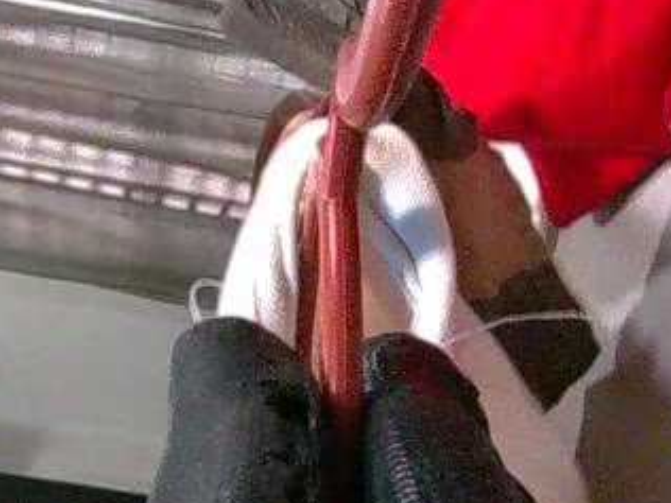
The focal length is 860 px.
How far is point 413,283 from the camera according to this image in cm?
13.6

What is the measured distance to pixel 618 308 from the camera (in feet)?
0.891

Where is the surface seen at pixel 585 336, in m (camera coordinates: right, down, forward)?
(0.063, 0.022, 0.226)

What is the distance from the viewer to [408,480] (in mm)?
68

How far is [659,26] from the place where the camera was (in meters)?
0.221

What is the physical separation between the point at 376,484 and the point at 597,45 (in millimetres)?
189

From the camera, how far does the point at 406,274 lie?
0.446ft

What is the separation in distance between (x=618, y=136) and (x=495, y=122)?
4.1cm

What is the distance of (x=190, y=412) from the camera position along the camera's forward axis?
0.071 m

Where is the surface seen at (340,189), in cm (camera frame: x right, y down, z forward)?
(0.0, -0.6, 9.2)

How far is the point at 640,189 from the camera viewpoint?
0.272m

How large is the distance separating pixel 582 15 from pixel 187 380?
0.192 meters

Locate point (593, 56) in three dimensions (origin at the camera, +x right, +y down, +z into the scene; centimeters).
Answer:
(6.7, -5.1, 23.5)

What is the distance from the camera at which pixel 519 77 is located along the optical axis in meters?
0.259

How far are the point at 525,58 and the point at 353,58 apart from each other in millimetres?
183

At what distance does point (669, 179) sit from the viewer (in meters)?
0.256
